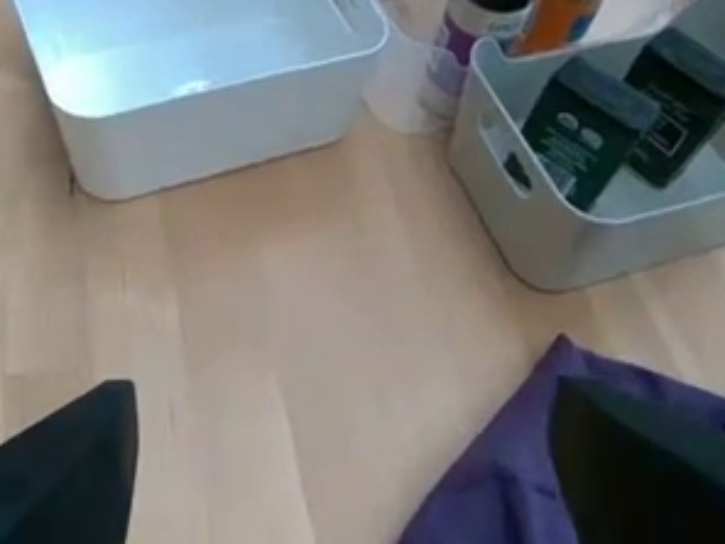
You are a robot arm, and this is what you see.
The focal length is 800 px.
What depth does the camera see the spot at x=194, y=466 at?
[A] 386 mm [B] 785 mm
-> [A] 386 mm
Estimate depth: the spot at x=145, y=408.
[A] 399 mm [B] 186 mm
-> [A] 399 mm
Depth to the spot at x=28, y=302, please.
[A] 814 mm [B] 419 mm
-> [B] 419 mm
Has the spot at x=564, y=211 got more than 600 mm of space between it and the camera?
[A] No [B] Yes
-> [A] No
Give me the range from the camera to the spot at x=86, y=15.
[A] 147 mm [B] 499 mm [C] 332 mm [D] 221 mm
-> [B] 499 mm
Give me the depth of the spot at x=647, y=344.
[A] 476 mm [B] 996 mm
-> [A] 476 mm
